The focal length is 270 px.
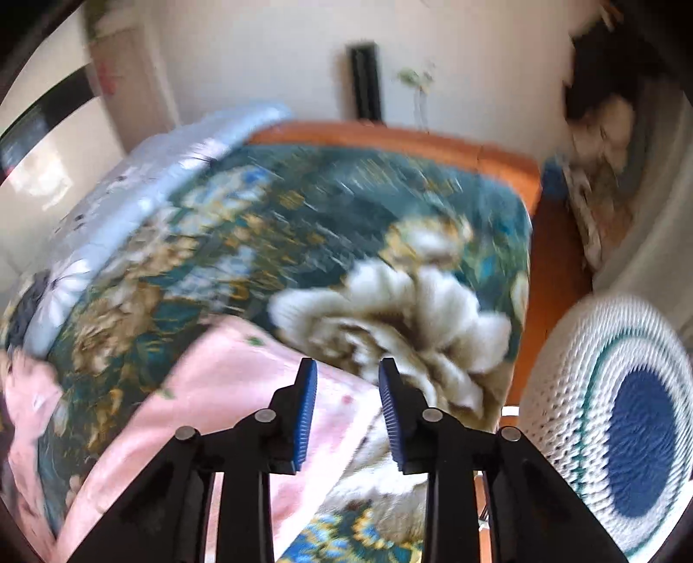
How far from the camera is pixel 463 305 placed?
23.2cm

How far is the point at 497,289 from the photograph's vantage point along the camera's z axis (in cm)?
23.7

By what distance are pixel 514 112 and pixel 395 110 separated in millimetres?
657

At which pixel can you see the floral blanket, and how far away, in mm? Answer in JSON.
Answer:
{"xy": [346, 242], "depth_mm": 291}

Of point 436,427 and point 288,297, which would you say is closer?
point 436,427

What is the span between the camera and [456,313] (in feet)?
0.748

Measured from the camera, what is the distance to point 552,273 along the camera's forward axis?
0.791 m

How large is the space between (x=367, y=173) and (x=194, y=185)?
385 millimetres

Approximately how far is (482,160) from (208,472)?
1.694ft

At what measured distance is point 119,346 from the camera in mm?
256

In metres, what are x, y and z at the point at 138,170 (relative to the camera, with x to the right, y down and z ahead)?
(-0.625, -0.390, 0.549)

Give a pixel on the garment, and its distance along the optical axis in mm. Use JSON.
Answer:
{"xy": [225, 389], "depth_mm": 207}

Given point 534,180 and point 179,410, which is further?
point 534,180

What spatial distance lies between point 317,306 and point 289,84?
1.795 meters

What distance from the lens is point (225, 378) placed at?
0.212 meters

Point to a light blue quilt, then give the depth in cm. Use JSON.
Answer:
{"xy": [143, 173], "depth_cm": 50.0}

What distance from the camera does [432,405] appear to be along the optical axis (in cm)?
18.5

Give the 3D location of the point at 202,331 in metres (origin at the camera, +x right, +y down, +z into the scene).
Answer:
(-0.152, 0.034, 0.254)

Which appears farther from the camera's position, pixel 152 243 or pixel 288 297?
pixel 152 243

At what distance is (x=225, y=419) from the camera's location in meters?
0.191
